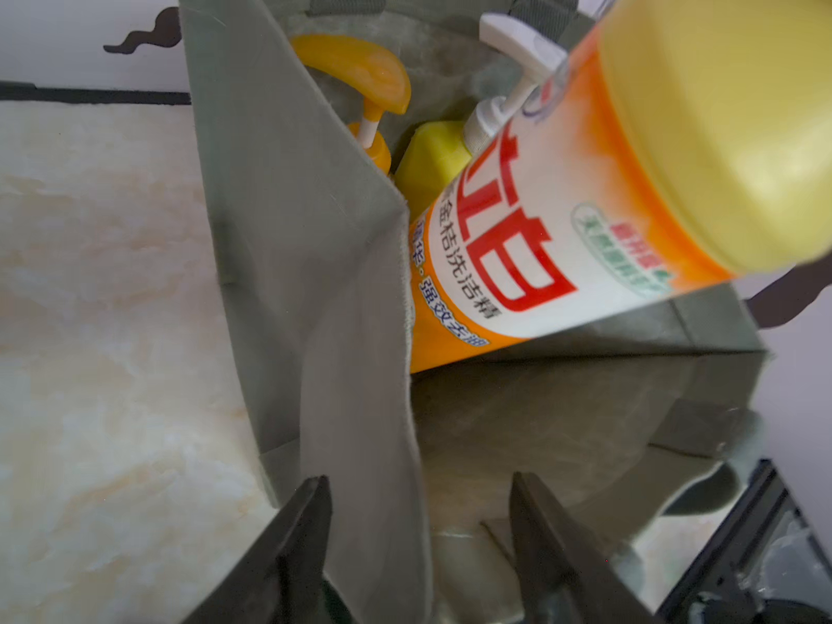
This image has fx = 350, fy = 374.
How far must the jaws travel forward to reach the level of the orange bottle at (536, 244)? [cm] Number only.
2.0

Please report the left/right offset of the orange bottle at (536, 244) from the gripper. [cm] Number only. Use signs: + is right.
2.9

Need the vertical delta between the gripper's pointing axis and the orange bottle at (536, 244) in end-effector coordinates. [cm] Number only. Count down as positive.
-6.1

